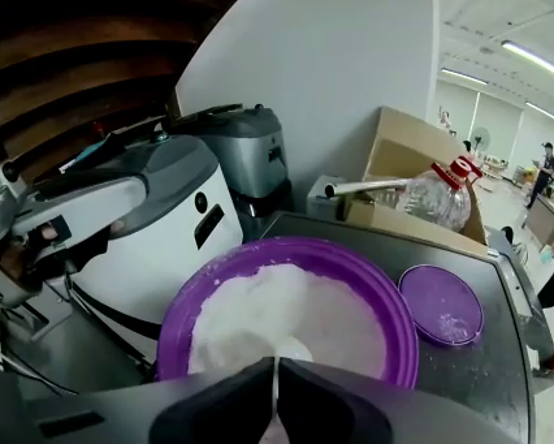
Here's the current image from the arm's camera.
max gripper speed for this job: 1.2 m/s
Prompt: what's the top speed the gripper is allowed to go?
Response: the gripper can go up to 1.2 m/s.

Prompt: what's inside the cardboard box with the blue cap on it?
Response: the cap on the clear plastic container by the cardboard box is red, not blue.

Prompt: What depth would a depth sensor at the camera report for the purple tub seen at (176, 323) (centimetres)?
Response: 12.1cm

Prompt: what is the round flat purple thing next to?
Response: the big purple tub

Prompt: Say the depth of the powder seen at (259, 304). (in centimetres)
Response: 16.0cm

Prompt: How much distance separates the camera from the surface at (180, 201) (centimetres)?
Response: 41.3cm

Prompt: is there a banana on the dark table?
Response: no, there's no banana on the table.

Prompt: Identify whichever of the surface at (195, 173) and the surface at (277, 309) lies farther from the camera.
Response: the surface at (195, 173)

